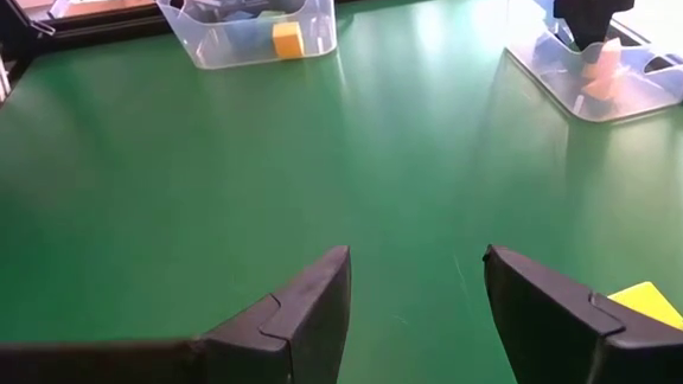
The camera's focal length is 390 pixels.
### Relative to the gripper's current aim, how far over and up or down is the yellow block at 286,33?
Left 135 millimetres, up 74 millimetres

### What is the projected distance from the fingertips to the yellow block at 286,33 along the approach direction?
About 411 millimetres

